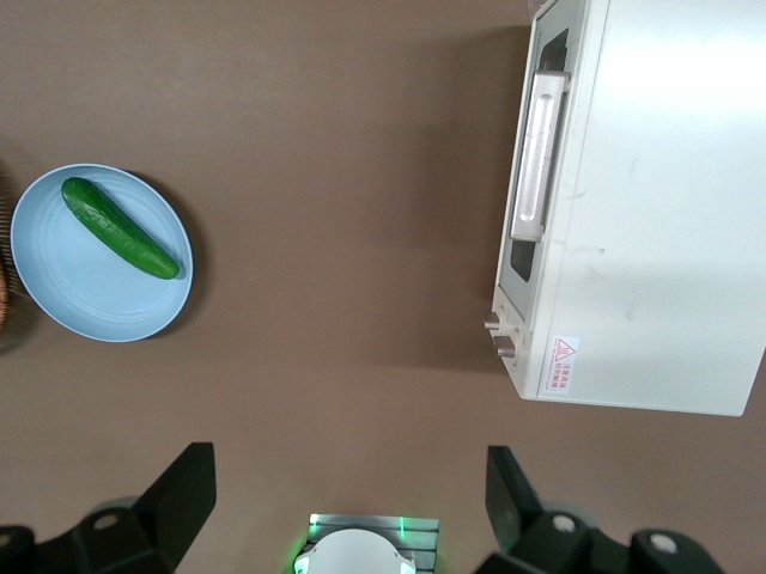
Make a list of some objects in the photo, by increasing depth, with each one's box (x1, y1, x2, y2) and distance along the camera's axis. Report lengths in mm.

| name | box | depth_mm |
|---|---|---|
| white toaster oven | [486, 0, 766, 415] | 376 |
| green cucumber | [61, 177, 180, 280] | 538 |
| blue plate | [11, 164, 193, 342] | 598 |

